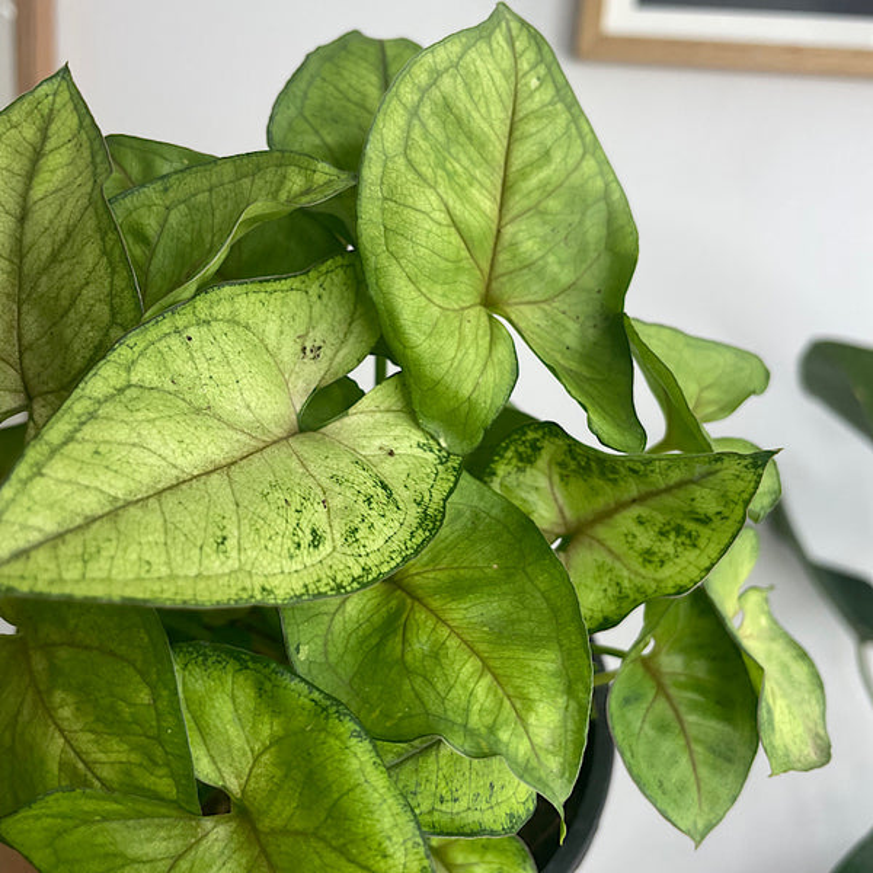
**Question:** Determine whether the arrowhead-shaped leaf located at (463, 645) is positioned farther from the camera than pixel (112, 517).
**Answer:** yes

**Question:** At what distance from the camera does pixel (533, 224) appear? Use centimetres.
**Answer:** about 39.3 cm

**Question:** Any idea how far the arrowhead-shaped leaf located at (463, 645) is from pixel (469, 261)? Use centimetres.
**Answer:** about 10.6 cm

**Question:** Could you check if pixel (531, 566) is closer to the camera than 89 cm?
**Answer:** yes

